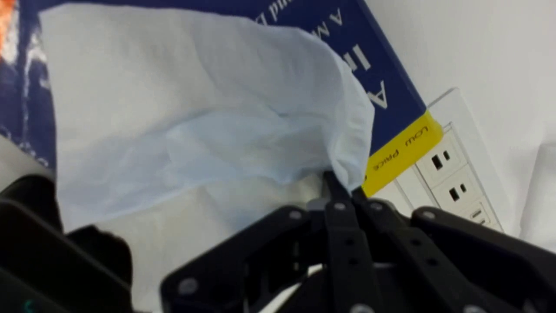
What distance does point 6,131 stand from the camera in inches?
5.88

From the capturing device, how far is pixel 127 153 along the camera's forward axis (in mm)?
160

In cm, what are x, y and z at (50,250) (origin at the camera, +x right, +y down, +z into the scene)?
(-12.9, 5.2, 17.9)

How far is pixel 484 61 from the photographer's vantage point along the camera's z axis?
0.236 m

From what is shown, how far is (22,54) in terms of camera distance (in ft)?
0.461

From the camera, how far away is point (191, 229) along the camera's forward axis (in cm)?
17.8

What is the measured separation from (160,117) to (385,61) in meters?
0.122

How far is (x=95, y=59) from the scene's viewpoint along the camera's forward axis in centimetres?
14.7

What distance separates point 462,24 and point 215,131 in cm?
18.9

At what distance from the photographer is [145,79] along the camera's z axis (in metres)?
0.153

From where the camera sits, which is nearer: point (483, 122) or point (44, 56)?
point (44, 56)

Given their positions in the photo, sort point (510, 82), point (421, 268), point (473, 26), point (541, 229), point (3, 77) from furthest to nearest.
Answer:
point (541, 229) > point (510, 82) > point (473, 26) > point (3, 77) > point (421, 268)

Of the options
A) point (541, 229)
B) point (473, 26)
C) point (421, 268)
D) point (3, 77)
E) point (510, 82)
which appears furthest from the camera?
point (541, 229)

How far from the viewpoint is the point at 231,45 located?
0.501 ft

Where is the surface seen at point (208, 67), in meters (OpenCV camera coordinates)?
(-0.035, -0.044, 0.155)

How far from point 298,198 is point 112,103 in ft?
0.339

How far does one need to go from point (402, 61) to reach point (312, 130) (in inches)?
4.36

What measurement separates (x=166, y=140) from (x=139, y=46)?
46 mm

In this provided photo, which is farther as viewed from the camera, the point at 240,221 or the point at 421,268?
the point at 240,221

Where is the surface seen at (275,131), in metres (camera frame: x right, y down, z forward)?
(-0.002, -0.013, 0.161)

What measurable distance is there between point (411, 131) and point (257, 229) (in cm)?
12.5

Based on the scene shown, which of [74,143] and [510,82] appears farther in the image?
[510,82]

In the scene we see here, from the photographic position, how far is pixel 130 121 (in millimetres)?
157
